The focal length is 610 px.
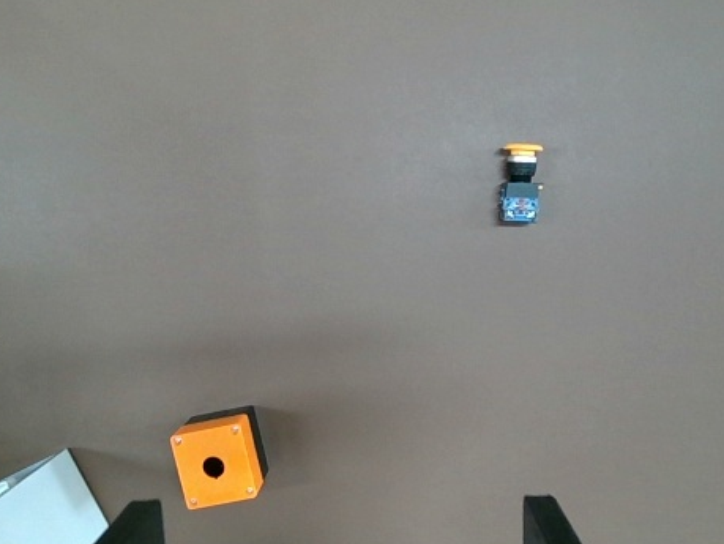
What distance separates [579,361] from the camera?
63.5cm

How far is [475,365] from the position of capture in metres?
0.64

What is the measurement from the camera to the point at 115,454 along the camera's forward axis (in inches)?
26.30

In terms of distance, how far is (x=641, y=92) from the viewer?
607mm

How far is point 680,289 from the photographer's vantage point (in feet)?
2.04

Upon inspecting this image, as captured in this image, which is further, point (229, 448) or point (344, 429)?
point (344, 429)

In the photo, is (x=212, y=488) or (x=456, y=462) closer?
(x=212, y=488)

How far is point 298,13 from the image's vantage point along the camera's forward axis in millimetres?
619

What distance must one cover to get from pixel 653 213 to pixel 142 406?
576 millimetres

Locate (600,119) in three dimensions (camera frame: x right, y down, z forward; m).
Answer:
(0.242, -0.155, 0.612)

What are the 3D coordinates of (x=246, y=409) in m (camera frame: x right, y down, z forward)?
(-0.121, 0.145, 0.647)

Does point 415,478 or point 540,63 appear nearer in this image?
point 540,63

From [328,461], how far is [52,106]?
18.53 inches

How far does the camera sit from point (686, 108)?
60.6cm

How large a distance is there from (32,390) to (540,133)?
0.60m

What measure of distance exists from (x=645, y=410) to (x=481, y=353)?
18.7 cm

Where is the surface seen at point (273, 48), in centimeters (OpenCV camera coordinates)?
(-8.9, -22.6, 62.3)

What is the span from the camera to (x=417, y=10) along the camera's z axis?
2.008 feet

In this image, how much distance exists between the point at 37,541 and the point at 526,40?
2.188 feet

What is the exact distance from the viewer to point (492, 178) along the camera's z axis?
0.62m

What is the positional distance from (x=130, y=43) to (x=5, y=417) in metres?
0.42
